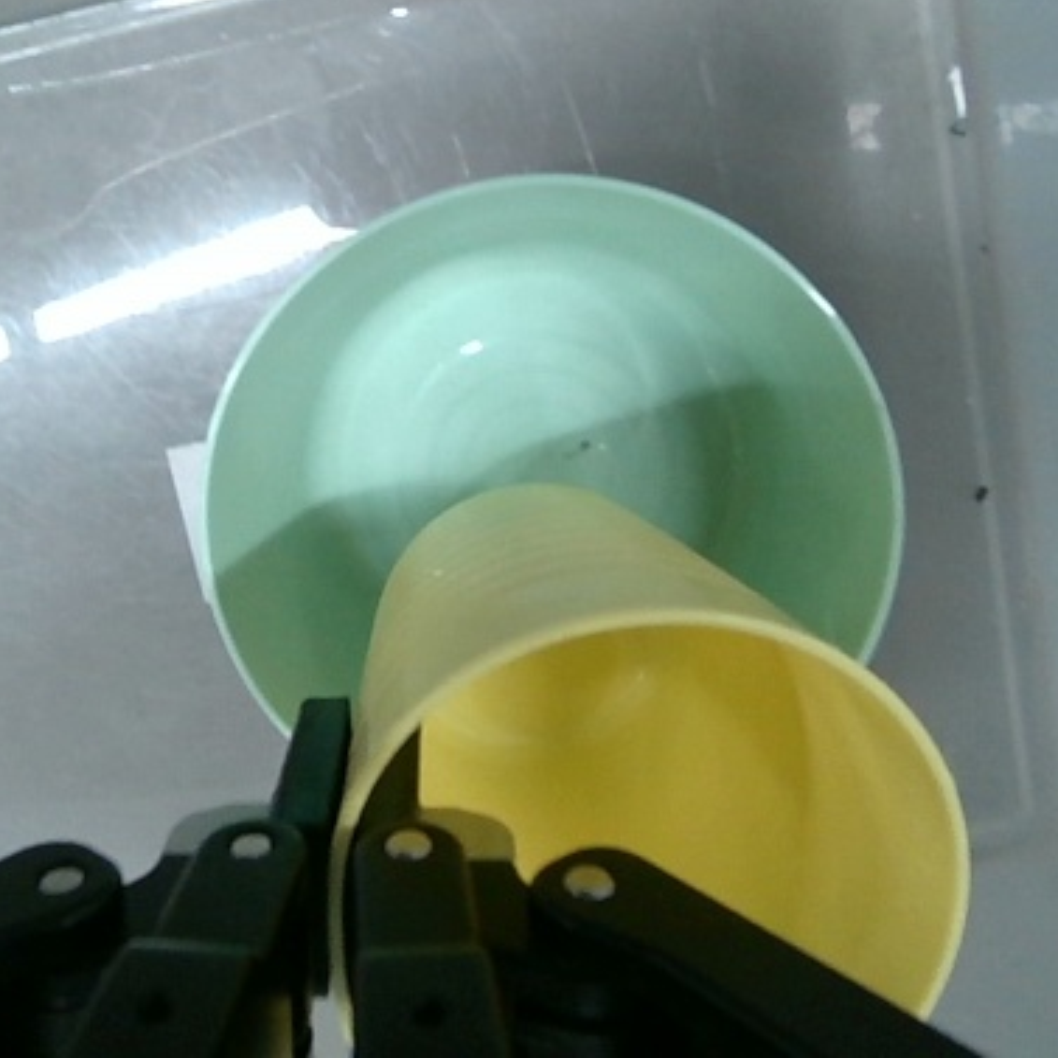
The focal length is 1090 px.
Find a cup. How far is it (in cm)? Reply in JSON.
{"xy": [604, 694], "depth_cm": 21.8}
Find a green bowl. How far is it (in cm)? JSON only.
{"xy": [579, 329], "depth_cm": 22.3}
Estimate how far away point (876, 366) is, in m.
0.226
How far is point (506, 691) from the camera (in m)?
0.221
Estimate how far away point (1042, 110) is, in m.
0.198
